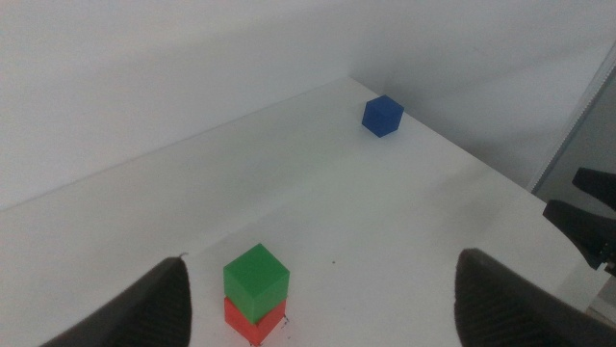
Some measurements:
### Estimate the true distance between the spot at (516, 309) and the spot at (343, 324). I need it in cm.
48.0 centimeters

### Is the spot at (295, 150) located more distant from the camera compared to the spot at (343, 324)? True or false?
True

### From this vantage point, how far off is the spot at (354, 321), in cm?
54.5 centimeters

### Looking at this photo, what's the depth of the spot at (316, 299), in cm?
56.5 centimeters

### Please tell me the depth of the spot at (516, 309) as seen from the camera. I need it in cm.
8.9 centimeters

